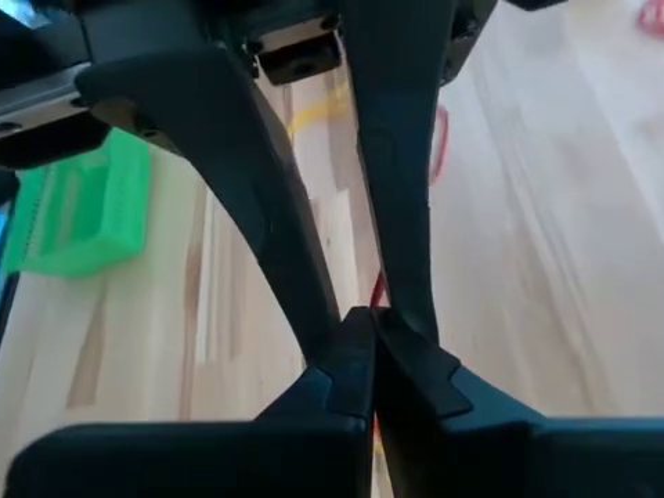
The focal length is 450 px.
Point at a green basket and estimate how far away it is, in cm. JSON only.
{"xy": [68, 248], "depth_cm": 35.7}
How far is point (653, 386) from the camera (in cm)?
22.0
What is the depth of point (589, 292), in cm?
24.8
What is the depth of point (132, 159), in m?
0.418
